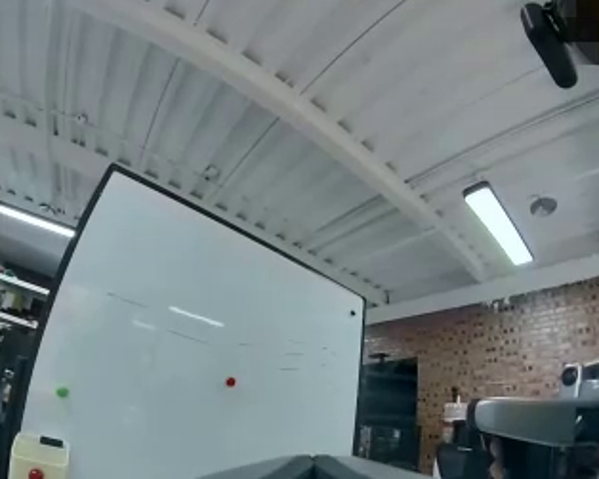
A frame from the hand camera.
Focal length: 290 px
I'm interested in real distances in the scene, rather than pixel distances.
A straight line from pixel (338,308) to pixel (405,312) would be 4.46 m long.
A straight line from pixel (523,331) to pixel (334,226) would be 3.59 m long.
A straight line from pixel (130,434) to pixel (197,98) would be 3.18 m long.
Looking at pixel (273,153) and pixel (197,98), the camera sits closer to pixel (197,98).
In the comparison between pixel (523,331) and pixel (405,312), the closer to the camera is pixel (523,331).
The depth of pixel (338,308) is 1.90 m.
